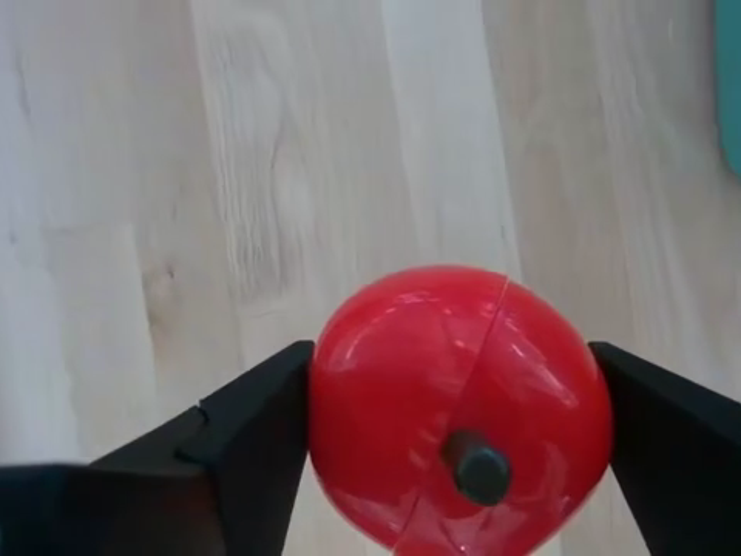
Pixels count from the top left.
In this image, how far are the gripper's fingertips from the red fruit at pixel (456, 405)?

About 3.1 cm from the red fruit at pixel (456, 405).

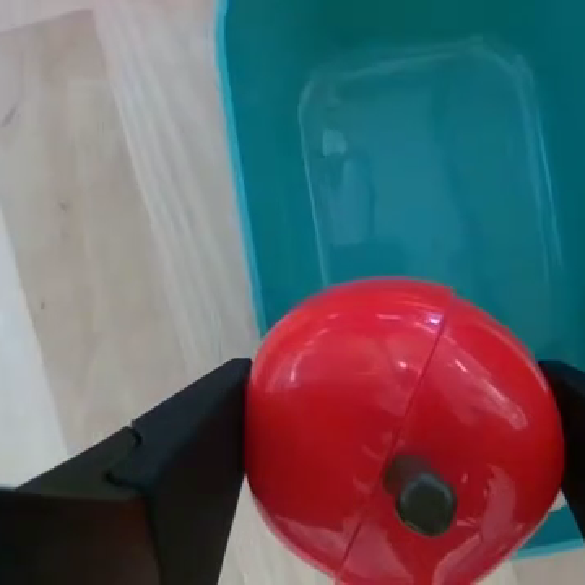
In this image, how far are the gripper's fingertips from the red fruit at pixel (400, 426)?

About 3.2 cm from the red fruit at pixel (400, 426).

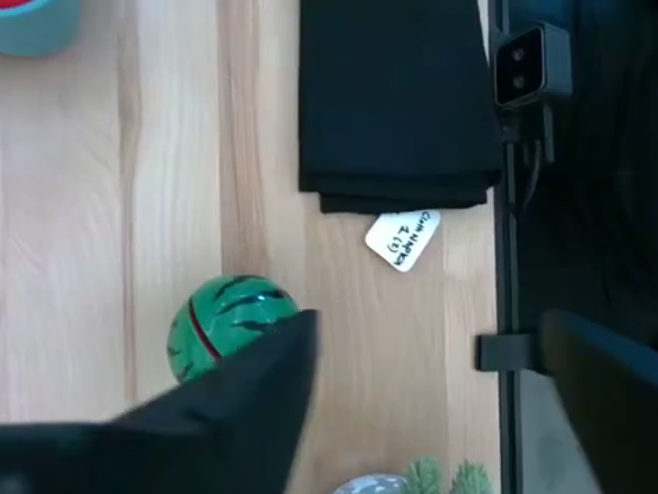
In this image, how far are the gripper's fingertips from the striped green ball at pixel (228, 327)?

About 11.3 cm from the striped green ball at pixel (228, 327).

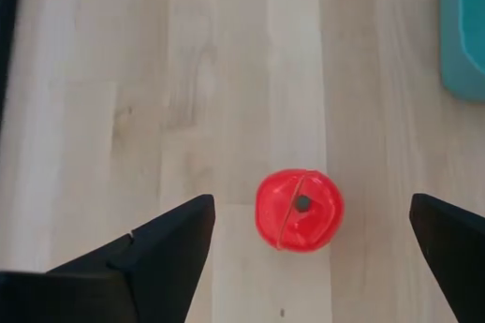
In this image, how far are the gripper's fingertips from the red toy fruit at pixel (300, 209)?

About 7.9 cm from the red toy fruit at pixel (300, 209).

